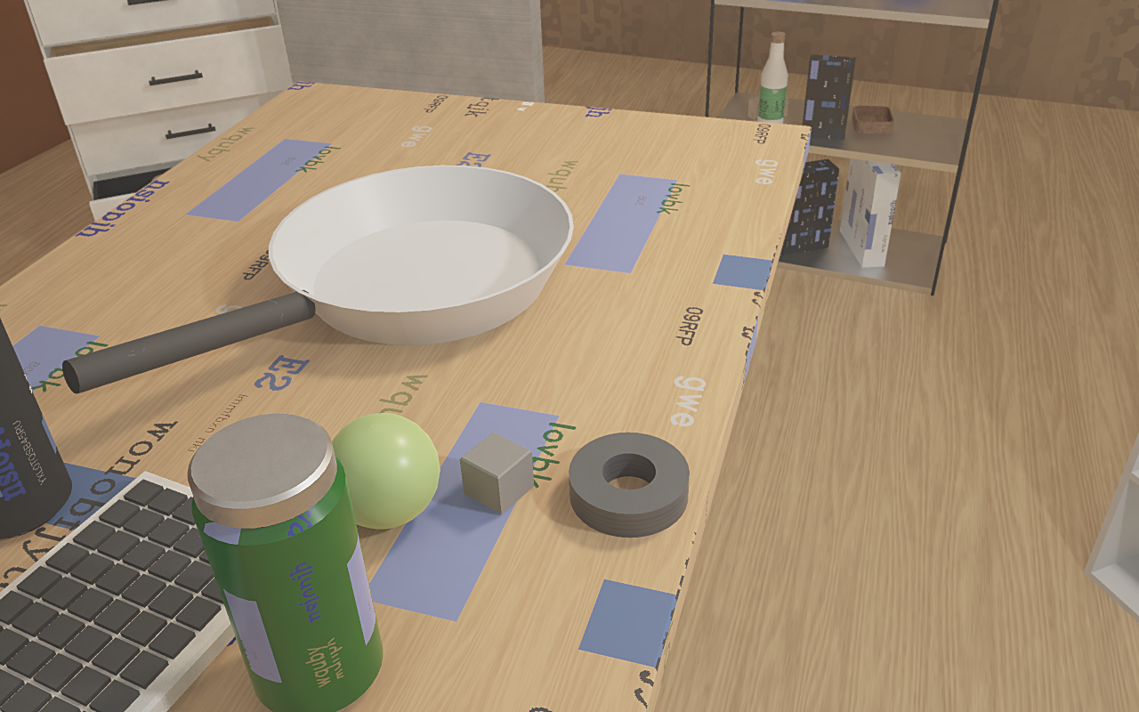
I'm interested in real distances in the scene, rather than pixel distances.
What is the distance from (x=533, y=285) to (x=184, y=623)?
0.342 meters

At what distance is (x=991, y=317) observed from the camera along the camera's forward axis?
2.278 metres

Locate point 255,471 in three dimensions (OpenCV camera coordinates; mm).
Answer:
(-130, 48, 412)

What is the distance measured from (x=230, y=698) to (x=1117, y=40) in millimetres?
3448

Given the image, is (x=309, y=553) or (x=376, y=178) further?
(x=376, y=178)

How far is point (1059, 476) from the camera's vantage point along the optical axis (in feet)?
6.051

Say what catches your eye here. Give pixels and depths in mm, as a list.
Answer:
- jar (287,561): 414 mm

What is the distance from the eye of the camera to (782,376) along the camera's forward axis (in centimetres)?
211.9

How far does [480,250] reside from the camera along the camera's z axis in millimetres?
841

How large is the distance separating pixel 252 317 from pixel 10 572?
0.216 m

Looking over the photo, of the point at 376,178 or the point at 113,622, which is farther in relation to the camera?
the point at 376,178

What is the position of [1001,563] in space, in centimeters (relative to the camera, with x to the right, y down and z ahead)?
(73.0, 35.1, 167.7)

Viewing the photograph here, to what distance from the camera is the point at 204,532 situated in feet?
1.353

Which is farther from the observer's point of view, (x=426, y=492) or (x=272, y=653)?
(x=426, y=492)

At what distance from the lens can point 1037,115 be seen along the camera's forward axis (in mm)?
3214

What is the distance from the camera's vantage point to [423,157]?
101.0 centimetres

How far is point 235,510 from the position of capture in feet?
1.304

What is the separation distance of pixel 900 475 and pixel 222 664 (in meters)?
1.570
